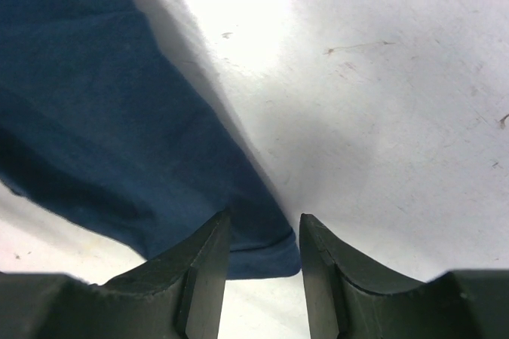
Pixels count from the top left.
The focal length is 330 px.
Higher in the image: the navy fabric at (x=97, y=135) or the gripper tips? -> The navy fabric at (x=97, y=135).
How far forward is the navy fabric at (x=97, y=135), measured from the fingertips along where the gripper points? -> 1.6 cm.
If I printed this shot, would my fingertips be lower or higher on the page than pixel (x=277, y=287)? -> Higher.
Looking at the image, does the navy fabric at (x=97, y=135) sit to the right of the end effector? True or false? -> False.
